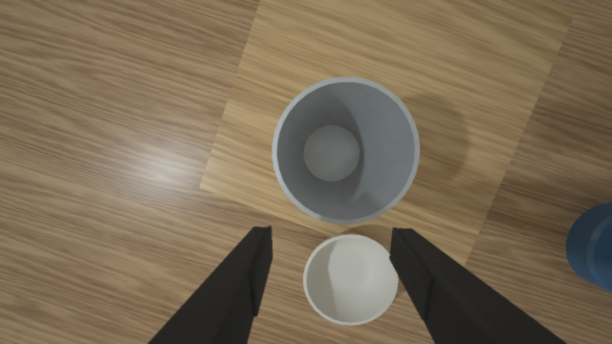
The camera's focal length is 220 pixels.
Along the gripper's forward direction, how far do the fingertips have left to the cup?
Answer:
13.1 cm
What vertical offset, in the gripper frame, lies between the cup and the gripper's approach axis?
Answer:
Up by 2.3 cm
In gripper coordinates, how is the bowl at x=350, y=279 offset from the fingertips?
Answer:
Right by 3.3 cm, then down by 11.1 cm, then forward by 10.6 cm
